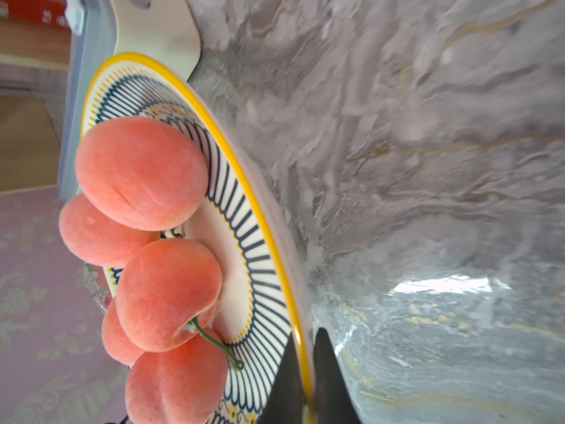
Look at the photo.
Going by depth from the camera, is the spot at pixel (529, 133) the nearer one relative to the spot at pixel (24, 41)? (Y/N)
Y
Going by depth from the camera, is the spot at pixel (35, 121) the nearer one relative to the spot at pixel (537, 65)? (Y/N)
N
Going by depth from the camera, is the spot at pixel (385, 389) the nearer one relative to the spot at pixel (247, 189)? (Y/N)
N
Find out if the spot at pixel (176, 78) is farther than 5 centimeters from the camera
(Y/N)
Y
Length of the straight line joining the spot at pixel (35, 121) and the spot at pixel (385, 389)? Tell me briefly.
My estimate is 82.5 centimeters.
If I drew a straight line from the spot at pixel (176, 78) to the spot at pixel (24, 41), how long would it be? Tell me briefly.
Close to 34.9 centimeters.
